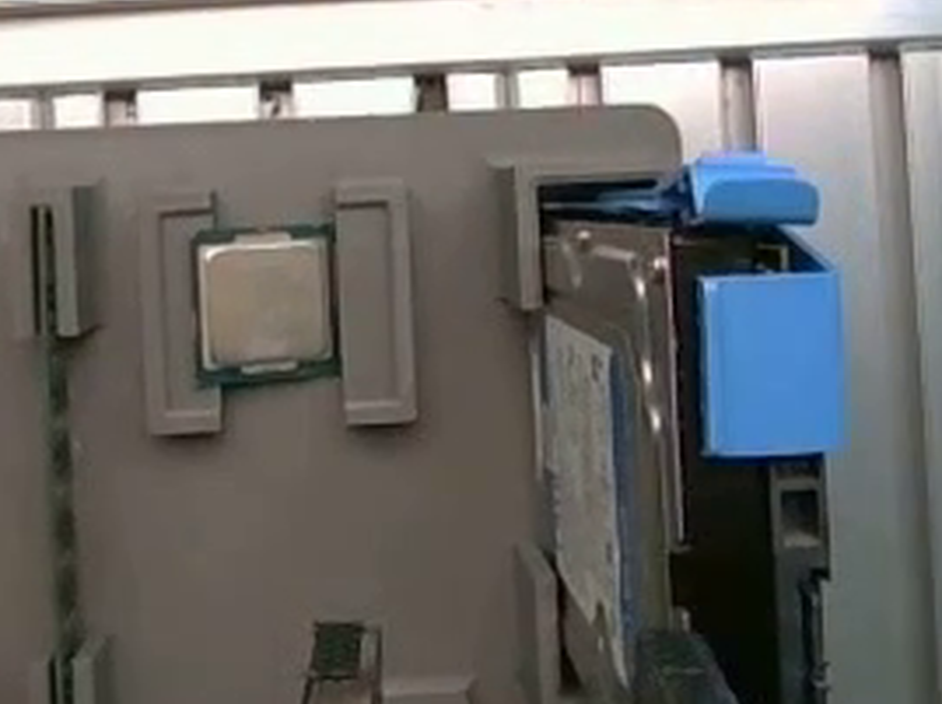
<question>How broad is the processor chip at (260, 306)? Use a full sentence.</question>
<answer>The processor chip at (260, 306) has a width of 0.032 meters.</answer>
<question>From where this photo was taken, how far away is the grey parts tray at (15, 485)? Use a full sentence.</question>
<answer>Looking through the camera, the grey parts tray at (15, 485) is about 0.344 meters away.</answer>
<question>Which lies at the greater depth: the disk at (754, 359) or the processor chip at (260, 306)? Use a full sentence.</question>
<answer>Between the disk at (754, 359) and the processor chip at (260, 306), the greater distance from the camera belongs to the processor chip.</answer>
